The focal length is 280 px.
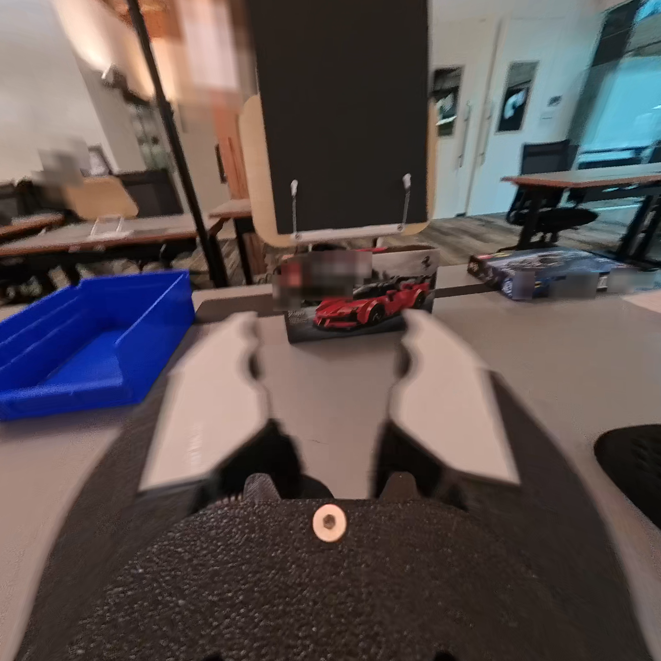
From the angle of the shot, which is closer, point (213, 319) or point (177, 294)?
point (177, 294)

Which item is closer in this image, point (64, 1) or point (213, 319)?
point (213, 319)

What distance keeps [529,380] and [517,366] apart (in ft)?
0.101

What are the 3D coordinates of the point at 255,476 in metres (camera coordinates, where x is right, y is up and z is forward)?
(-0.016, -0.032, 0.061)

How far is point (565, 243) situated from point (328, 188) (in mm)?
3853

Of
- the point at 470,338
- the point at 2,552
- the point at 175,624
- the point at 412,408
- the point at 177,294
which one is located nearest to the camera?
the point at 175,624

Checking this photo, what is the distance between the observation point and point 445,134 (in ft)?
13.751

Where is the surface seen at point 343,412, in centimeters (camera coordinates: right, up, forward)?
(1.7, -10.4, 35.1)

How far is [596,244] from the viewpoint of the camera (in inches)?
121.56

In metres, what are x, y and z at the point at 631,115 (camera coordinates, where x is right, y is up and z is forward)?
(4.261, 3.039, 3.920)

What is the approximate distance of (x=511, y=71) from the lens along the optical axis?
389.9cm

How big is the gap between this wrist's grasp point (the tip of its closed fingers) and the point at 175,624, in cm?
11.9

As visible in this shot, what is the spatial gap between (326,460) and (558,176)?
2.847 meters

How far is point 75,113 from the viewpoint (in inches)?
137.18

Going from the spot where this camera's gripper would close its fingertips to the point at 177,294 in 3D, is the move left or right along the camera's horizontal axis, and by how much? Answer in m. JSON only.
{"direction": "left", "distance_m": 0.280}

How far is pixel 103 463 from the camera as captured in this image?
6.5cm

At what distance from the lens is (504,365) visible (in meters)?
0.410

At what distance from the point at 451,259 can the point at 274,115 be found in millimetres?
2876

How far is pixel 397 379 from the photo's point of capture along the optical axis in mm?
395

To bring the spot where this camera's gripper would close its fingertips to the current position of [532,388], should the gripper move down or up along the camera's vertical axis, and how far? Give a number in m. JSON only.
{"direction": "down", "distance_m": 0.086}

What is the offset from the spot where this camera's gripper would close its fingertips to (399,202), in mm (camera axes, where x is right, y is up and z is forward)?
(128, 228, 369)

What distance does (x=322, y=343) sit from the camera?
49.1 centimetres

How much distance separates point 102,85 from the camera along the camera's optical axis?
3674 millimetres

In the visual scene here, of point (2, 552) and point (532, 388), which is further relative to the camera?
point (532, 388)

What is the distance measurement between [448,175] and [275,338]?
5.129 metres

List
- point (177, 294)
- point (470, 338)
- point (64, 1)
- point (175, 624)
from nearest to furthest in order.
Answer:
point (175, 624) < point (470, 338) < point (177, 294) < point (64, 1)

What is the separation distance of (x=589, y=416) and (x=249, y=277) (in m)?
2.104
